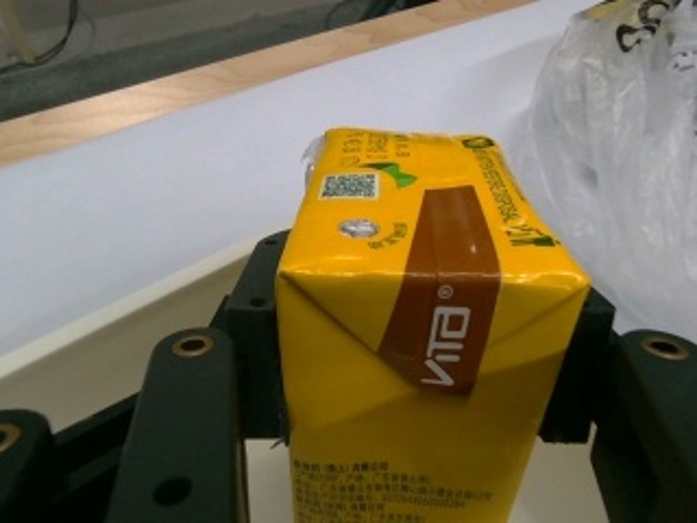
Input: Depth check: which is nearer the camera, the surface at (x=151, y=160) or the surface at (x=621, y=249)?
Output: The surface at (x=621, y=249)
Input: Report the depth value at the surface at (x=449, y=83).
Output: Approx. 326 millimeters
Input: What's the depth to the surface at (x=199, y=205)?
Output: Approx. 235 millimeters
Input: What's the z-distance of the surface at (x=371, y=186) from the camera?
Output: Approx. 87 millimeters
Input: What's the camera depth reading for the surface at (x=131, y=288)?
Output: Approx. 205 millimeters
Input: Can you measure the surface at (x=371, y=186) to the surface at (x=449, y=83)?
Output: Approx. 271 millimeters
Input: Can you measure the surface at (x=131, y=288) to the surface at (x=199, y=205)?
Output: Approx. 53 millimeters
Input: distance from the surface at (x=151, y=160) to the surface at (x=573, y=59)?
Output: Approx. 223 millimeters
